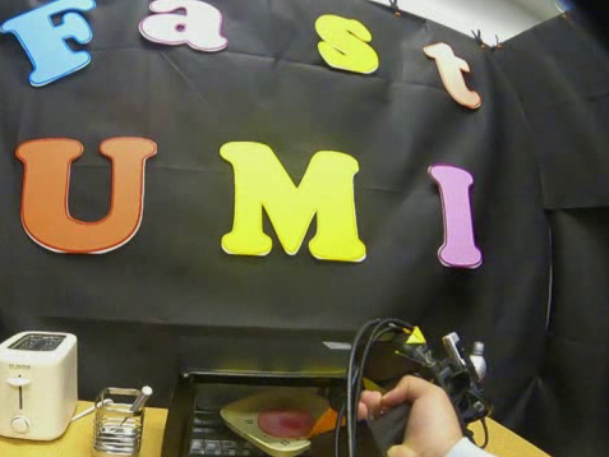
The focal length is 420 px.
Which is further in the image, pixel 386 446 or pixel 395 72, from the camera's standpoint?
pixel 395 72

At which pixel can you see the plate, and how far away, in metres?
[272,415], 0.526 metres

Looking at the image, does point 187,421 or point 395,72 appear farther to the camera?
point 395,72

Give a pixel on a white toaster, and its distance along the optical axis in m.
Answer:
(33, 383), 0.421 m

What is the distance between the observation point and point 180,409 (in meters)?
0.372

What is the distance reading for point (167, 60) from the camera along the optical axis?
0.873 m

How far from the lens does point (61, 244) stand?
710mm

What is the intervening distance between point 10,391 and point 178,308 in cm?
39.6

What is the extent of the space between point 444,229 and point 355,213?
0.243 m

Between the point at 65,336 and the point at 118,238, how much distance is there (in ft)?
0.853

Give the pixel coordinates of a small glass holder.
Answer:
(119, 424)

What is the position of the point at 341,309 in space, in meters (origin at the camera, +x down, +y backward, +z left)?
(0.194, -0.902, -0.088)

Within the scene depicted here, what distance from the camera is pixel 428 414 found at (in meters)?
0.293

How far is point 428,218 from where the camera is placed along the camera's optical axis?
99.0 centimetres

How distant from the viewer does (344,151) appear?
3.247 feet

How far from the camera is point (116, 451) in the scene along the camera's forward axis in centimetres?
42.8

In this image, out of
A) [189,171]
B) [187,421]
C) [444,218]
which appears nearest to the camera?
[187,421]

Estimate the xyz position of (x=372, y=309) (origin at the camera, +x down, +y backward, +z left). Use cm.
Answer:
(19.2, -91.4, -16.1)

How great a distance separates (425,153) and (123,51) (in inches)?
30.38

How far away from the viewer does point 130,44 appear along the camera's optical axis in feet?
2.779
